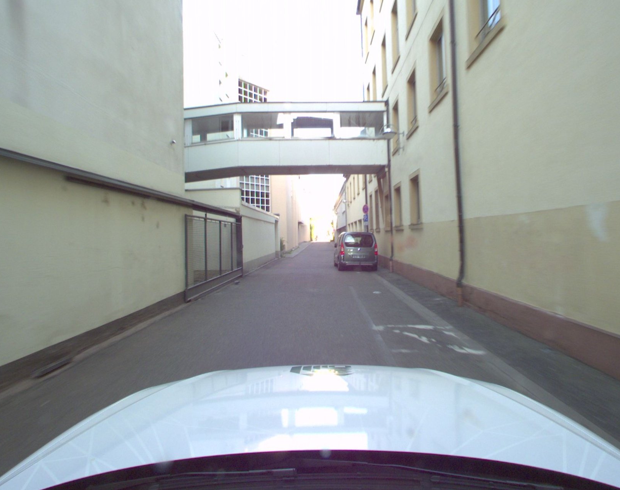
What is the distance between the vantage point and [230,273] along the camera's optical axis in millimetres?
12542

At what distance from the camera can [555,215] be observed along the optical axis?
454 cm

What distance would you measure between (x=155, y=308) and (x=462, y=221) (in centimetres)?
631

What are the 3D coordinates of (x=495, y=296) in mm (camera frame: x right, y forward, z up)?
(3120, 6255, -848)

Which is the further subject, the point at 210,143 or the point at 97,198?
the point at 210,143

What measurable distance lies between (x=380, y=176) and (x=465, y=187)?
9.91 metres

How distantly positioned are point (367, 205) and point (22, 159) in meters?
20.8

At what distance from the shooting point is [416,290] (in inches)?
416

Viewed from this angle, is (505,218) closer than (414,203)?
Yes

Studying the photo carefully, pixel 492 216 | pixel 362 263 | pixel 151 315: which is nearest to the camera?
pixel 492 216

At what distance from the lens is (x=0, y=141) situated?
144 inches

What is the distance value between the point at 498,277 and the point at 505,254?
1.60 ft

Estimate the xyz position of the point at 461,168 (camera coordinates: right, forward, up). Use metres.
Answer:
(3.02, 7.27, 1.50)

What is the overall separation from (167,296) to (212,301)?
1.77m

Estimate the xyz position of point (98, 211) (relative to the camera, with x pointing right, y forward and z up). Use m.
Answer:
(-2.96, 5.25, 0.47)

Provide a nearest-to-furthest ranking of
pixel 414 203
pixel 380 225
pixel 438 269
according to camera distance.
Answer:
1. pixel 438 269
2. pixel 414 203
3. pixel 380 225

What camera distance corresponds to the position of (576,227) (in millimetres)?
4170

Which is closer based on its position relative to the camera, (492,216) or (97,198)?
(97,198)

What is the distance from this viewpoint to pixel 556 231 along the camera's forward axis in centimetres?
454

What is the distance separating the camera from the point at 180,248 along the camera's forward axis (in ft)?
27.4

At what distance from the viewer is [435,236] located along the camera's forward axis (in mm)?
9581

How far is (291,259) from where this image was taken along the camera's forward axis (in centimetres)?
2702

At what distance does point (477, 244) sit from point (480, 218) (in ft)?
1.72
